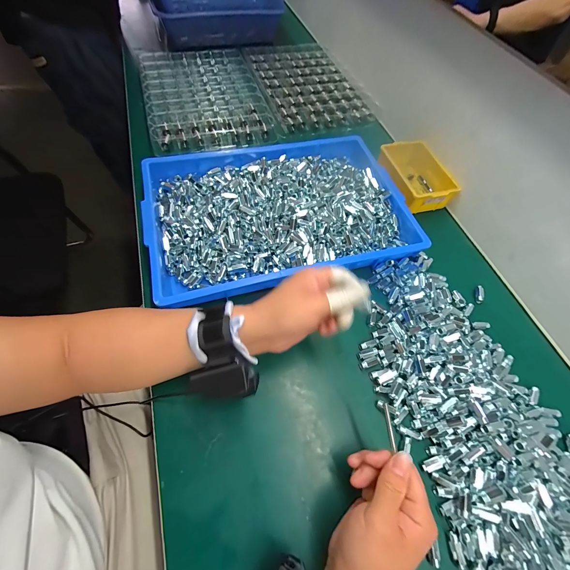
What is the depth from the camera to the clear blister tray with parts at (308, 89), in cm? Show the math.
Opposite edges: (242, 50), (374, 119)
Physical size parallel to the image plane ≈ 37.8 cm
Size in the image = √((374 - 242)² + (119 - 50)²) = 149 px
Focal length ≈ 270 px
Distance = focal length × physical size / size in the image = 270 × 37.8 / 149 = 68.5 cm
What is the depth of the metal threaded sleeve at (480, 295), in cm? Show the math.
Opposite edges: (479, 284), (479, 304)
Physical size parallel to the image plane ≈ 3.1 cm
Size in the image = 304 - 284 = 20 px
Distance = focal length × physical size / size in the image = 270 × 3.1 / 20 = 41.9 cm
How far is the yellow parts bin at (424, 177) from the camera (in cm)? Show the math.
Opposite edges: (394, 142), (439, 209)
Physical size parallel to the image plane ≈ 15.6 cm
Size in the image = √((439 - 394)² + (209 - 142)²) = 81 px
Distance = focal length × physical size / size in the image = 270 × 15.6 / 81 = 52.0 cm
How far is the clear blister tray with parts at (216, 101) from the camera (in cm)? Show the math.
Opposite edges: (146, 119), (276, 120)
Physical size parallel to the image plane ≈ 29.9 cm
Size in the image = √((276 - 146)² + (120 - 119)²) = 130 px
Distance = focal length × physical size / size in the image = 270 × 29.9 / 130 = 62.1 cm
